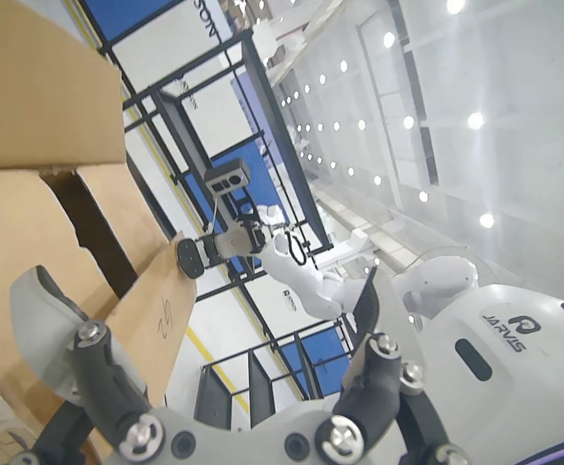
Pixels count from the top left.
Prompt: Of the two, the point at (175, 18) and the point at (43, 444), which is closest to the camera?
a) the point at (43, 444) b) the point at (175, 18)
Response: a

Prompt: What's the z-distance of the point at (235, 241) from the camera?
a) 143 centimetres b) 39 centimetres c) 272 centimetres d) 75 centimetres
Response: b

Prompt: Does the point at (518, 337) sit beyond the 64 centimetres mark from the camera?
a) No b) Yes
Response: a

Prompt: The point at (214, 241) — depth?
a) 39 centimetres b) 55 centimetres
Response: a

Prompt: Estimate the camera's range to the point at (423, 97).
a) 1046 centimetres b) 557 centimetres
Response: b

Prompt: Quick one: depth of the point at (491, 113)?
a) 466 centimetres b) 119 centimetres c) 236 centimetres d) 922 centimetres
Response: a

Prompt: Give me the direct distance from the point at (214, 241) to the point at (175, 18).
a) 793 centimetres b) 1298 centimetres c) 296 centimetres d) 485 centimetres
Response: c

